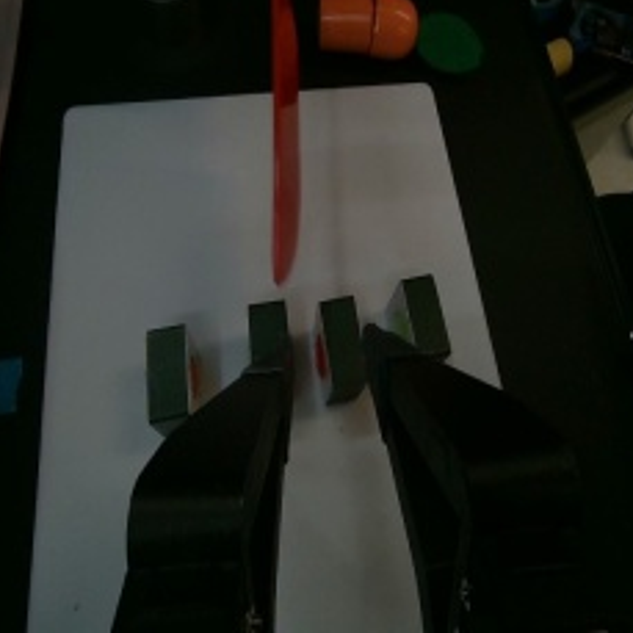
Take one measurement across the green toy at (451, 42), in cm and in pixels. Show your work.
True size ~ 4.0 cm
Edge pixels: (446, 70), (456, 15)
Apparent size = sqrt((456 - 446)**2 + (70 - 15)**2) = 56 px
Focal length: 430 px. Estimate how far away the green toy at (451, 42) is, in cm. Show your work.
Distance = focal length * true size / apparent size = 430 * 4.0 / 56 = 30.7 cm
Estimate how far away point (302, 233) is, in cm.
26.9
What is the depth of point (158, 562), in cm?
7.0
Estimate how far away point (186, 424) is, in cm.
8.8
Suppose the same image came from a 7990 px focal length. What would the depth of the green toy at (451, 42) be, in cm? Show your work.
Distance = focal length * true size / apparent size = 7990 * 4.0 / 56 = 570.7 cm
